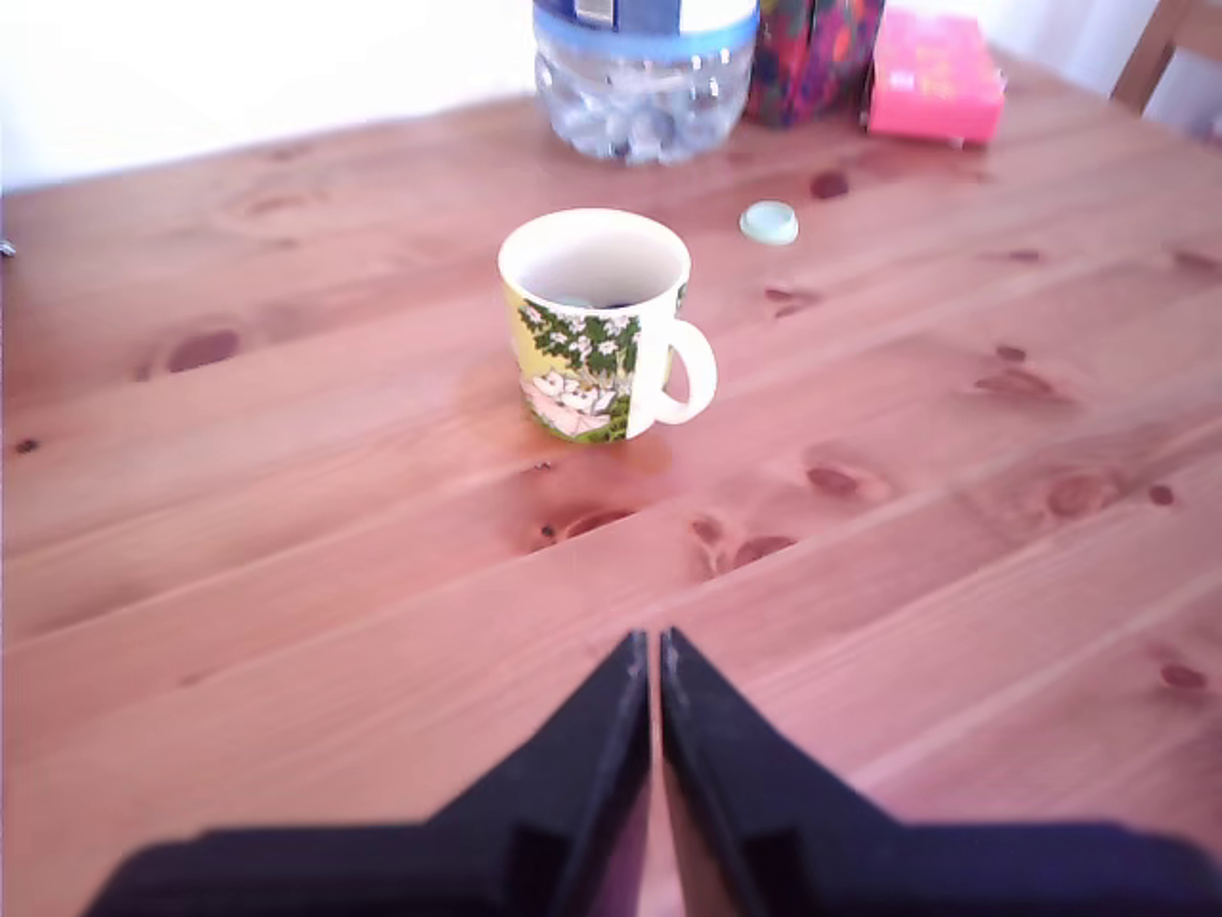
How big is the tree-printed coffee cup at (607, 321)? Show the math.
Physical size ≈ 10.7 cm
Endpoints: (586, 208), (629, 435)
Apparent size = √((629 - 586)² + (435 - 208)²) = 231 px
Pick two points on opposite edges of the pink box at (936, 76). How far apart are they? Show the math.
Physical size ≈ 9.3 cm
Endpoints: (874, 69), (1003, 85)
Apparent size = √((1003 - 874)² + (85 - 69)²) = 130 px
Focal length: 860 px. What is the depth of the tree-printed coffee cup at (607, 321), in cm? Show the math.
Depth = focal length × physical size / apparent size = 860 × 10.7 / 231 = 39.8 cm
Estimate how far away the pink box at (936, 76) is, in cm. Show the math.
Depth = focal length × physical size / apparent size = 860 × 9.3 / 130 = 61.5 cm
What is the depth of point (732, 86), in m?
0.582
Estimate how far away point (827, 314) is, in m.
0.488
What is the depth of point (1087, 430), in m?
0.426
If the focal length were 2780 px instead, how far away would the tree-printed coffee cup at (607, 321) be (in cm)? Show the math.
Depth = focal length × physical size / apparent size = 2780 × 10.7 / 231 = 128.8 cm
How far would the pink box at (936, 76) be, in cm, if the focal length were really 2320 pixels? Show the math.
Depth = focal length × physical size / apparent size = 2320 × 9.3 / 130 = 166.0 cm
